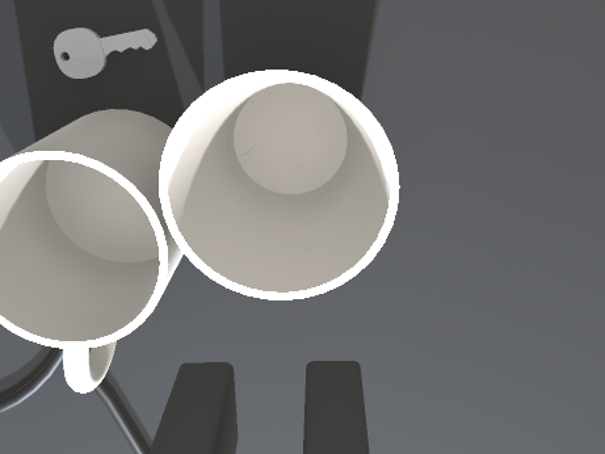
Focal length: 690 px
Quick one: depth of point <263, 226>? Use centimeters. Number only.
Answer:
28.5
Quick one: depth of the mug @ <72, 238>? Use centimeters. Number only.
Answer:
32.6
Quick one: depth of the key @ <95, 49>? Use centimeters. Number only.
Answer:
29.6
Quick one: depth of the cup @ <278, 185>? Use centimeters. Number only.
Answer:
31.4
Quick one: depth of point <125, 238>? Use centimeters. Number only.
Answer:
32.5
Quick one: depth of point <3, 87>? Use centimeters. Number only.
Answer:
30.6
